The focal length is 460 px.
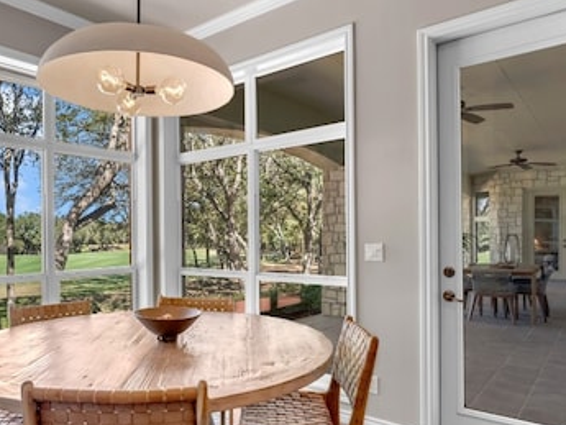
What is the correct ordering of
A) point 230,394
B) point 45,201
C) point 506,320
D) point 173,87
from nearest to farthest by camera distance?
point 230,394 → point 173,87 → point 506,320 → point 45,201

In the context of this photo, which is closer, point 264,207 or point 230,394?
point 230,394

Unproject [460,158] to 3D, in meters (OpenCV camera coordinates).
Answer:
(0.98, -0.30, 2.85)

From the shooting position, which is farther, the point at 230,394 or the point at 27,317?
the point at 27,317

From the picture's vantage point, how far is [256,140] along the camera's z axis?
11.9ft

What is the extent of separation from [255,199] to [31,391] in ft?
8.78

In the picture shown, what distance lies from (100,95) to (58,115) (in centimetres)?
158

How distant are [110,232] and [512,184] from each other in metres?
2.93

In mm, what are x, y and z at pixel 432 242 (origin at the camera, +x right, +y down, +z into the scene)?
(826, 177, 2799)

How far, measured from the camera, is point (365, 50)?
304 cm

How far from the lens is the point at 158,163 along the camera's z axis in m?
4.02

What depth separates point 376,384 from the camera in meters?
2.92

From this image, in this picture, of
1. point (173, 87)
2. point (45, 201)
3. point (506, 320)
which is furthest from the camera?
point (45, 201)

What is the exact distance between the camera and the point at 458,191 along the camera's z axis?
2852mm

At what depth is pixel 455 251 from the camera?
2.85 metres

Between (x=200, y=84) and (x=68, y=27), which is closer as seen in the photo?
(x=200, y=84)

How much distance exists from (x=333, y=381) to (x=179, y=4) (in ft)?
9.29

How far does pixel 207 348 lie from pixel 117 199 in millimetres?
2455

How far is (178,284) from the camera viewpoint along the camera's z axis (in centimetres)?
401

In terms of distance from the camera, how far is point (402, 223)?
9.41 ft

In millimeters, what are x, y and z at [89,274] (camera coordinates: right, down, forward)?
(-1617, 520, 3573)

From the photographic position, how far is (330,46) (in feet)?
10.7

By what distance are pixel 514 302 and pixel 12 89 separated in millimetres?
3569
